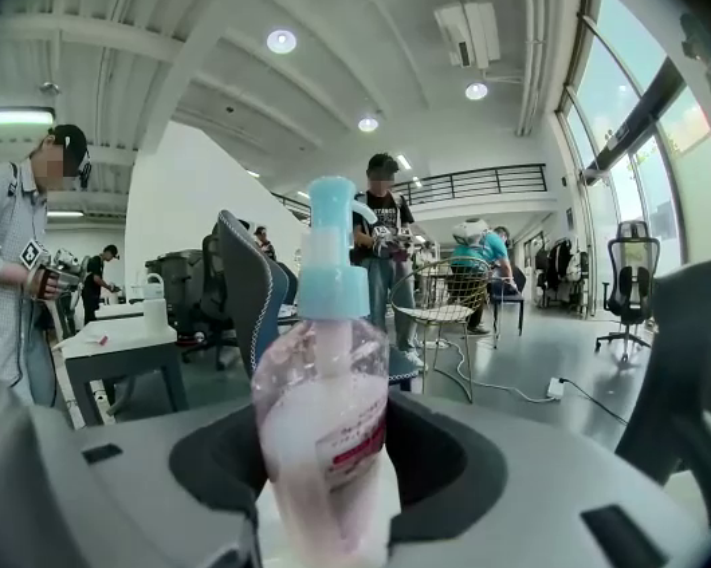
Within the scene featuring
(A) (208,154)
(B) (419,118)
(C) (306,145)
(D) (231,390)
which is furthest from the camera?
(C) (306,145)

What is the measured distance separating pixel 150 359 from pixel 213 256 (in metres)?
0.92

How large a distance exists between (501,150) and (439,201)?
86.37 inches

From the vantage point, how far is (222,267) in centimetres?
126.3

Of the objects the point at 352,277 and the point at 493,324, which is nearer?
the point at 352,277

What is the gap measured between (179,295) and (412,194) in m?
5.99

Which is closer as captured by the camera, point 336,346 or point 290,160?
point 336,346

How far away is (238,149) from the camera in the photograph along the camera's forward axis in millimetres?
5144

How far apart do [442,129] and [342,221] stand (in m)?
6.85

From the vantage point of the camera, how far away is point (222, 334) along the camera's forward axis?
5.042 feet

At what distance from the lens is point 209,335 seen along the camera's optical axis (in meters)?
1.49

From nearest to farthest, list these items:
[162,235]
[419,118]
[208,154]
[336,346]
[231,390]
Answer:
1. [336,346]
2. [231,390]
3. [162,235]
4. [208,154]
5. [419,118]

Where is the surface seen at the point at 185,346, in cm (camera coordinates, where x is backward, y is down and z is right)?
(-152.3, 59.8, -164.5)

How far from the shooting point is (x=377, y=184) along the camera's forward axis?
4.261 feet

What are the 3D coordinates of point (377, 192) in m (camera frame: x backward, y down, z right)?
(-1.338, -0.632, 0.158)

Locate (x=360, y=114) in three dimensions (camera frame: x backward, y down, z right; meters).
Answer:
(-4.977, -4.939, 0.239)

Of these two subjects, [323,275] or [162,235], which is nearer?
[323,275]

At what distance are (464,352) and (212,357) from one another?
2176mm

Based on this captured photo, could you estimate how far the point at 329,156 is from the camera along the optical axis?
20.607 feet

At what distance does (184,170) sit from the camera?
217.5 cm

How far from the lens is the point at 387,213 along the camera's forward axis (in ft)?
4.38

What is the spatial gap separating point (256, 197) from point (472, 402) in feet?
14.77

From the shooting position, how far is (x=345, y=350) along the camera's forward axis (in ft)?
0.26
